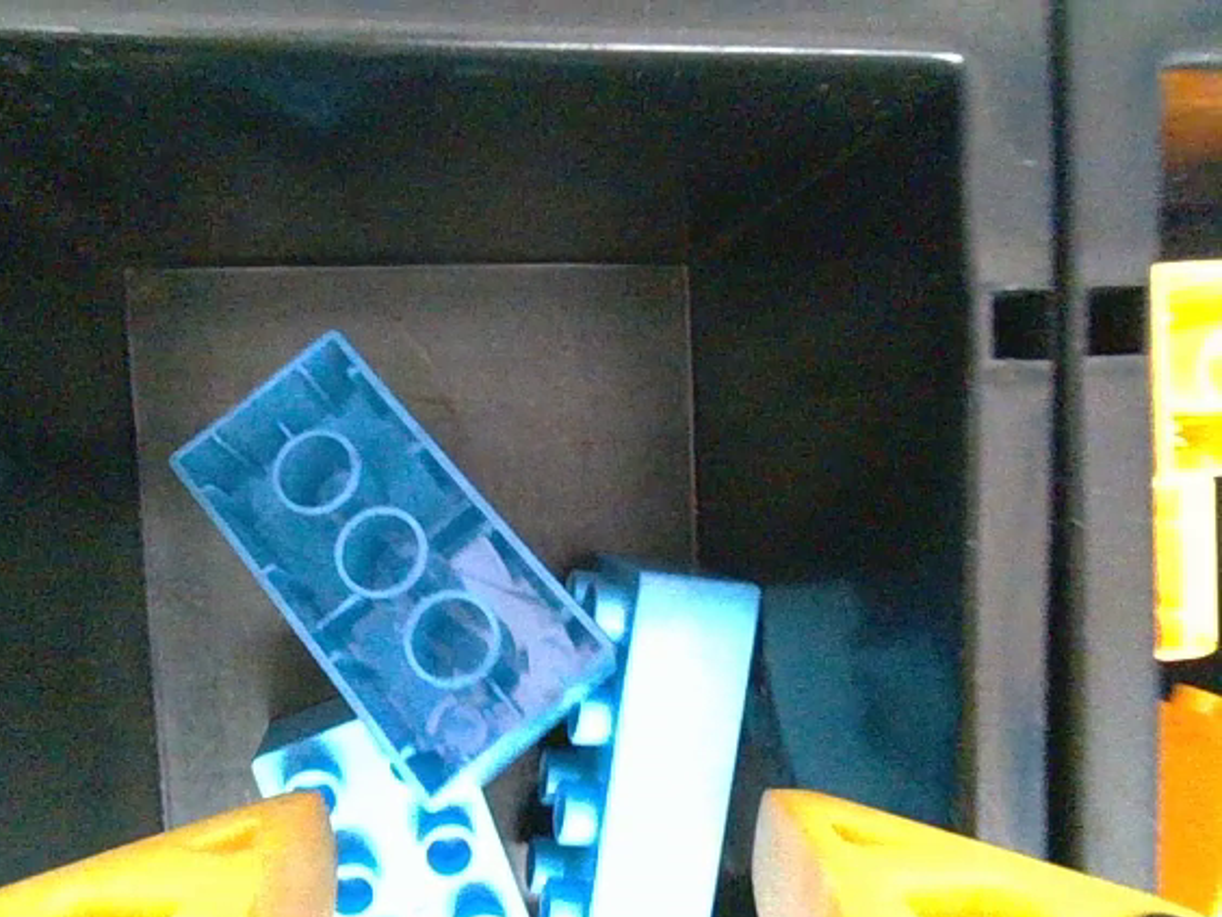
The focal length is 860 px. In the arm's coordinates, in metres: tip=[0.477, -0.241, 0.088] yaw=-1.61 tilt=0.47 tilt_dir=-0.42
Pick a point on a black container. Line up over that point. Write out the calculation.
Black container: pixel (833, 326)
Where the gripper would land: (509, 765)
Error right in the picture ≈ 0.041 m
Error up in the picture ≈ 0.060 m
Picture right, in the arm's axes = (cos(yaw), sin(yaw)) = (cos(-1.61), sin(-1.61)) = (-0.039, -0.999)
Picture up, in the arm's axes = (-sin(yaw), cos(yaw)) = (0.999, -0.039)
Move = error right · picture right + error up · picture up = 0.041 · (-0.039, -0.999) + 0.060 · (0.999, -0.039) = (0.058, -0.043) m
Goal = tip + move = (0.477, -0.241) + (0.058, -0.043) = (0.535, -0.284) m
Distance to move = √(0.058² + (-0.043)²) = 0.072 m
Lined up before moving (within 0.02 m)? 0.072 ≥ 0.02, so no
